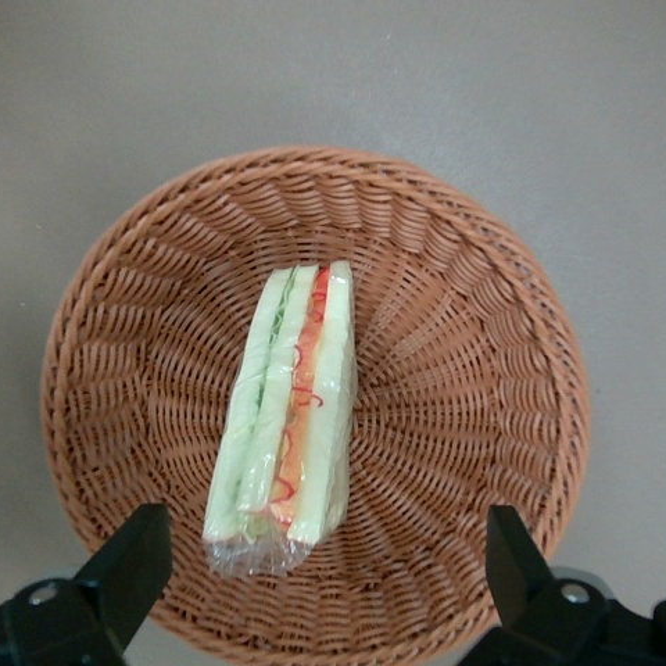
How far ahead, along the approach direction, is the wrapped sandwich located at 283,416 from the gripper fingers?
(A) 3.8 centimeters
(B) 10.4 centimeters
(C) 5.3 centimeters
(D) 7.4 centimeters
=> D
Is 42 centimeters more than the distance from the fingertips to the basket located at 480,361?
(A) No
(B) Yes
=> B
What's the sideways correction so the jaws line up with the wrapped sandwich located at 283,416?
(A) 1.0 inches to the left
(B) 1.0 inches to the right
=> A
